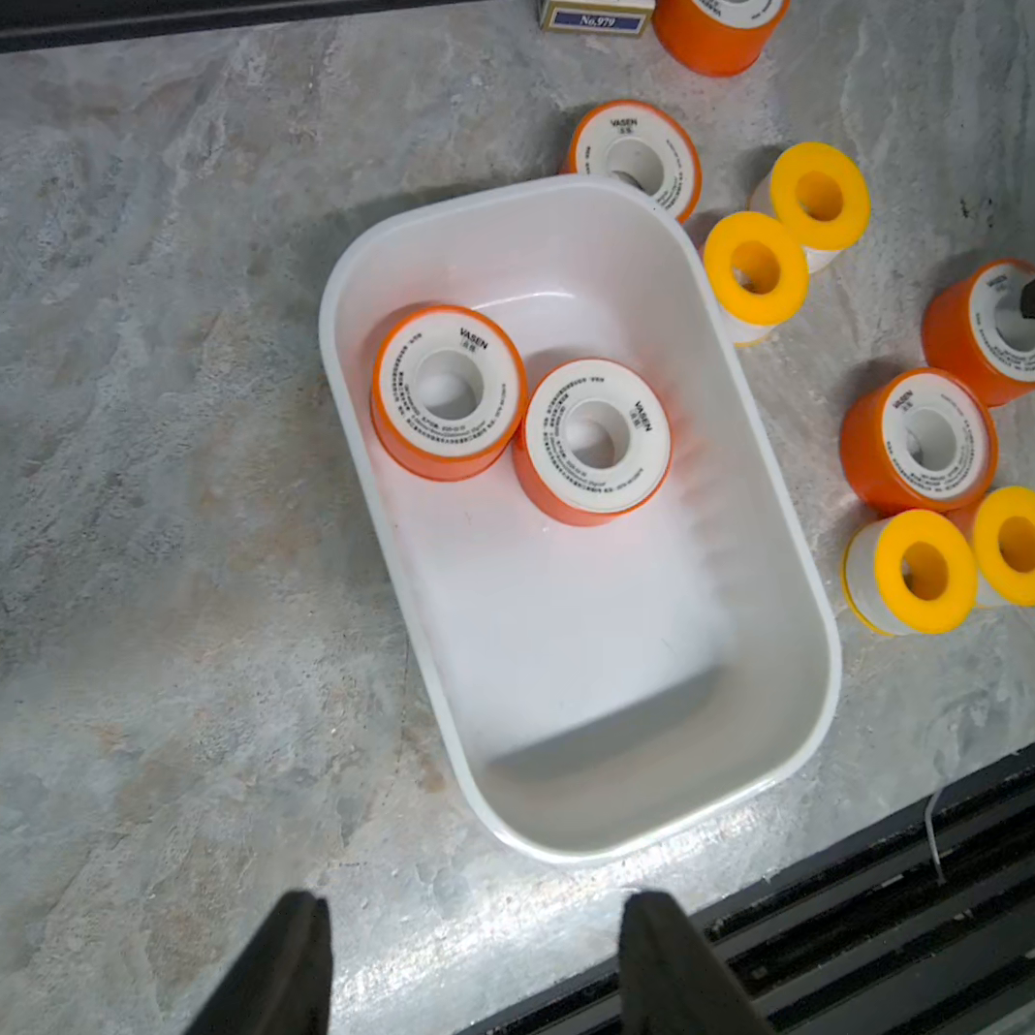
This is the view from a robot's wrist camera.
**Question:** Where should a robot be, right or left of the orange plastic spool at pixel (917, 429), to push it away from the side edge of the picture it's nearest?
**Answer:** Right

**Question:** A puck slides from the orange plastic spool horizontally toward the left border of the image. Will it go over the image's central vertical line?
**Answer:** Yes

